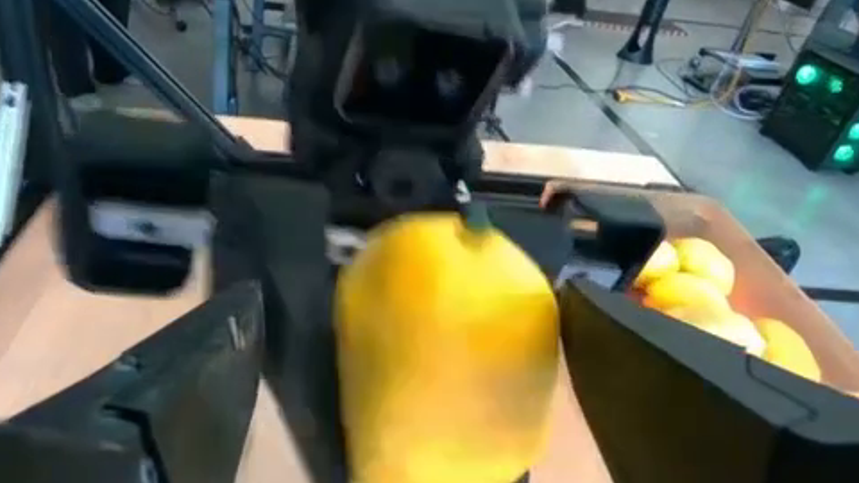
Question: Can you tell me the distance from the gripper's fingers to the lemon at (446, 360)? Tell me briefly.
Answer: The gap between the jaw tips and the lemon at (446, 360) is about 0.014 m.

